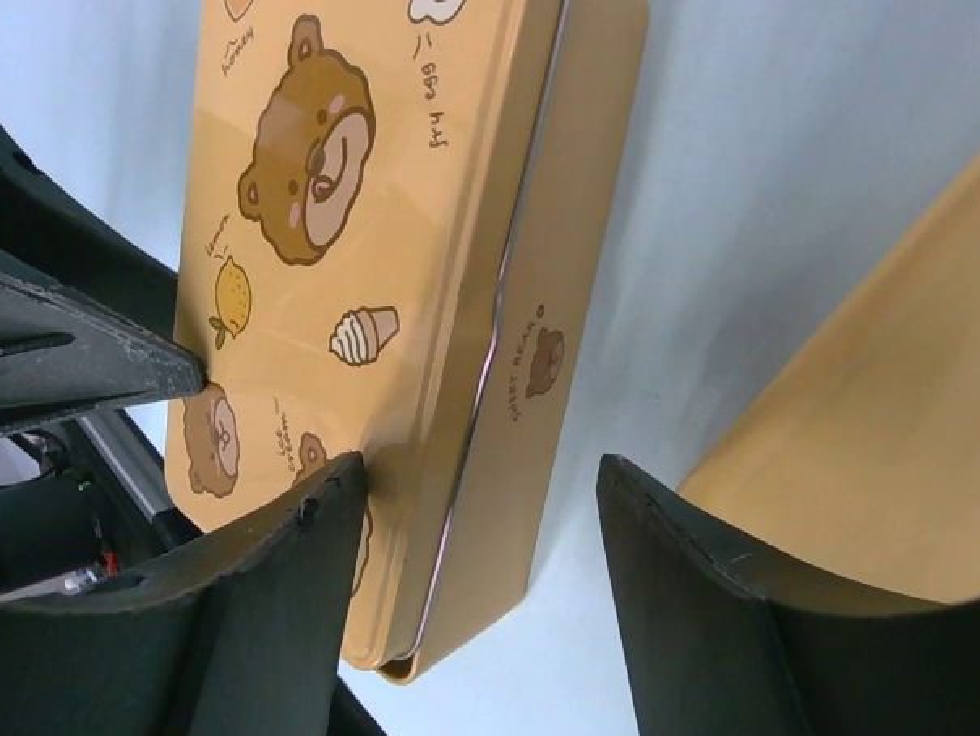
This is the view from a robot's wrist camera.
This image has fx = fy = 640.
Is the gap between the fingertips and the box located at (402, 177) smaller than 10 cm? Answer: yes
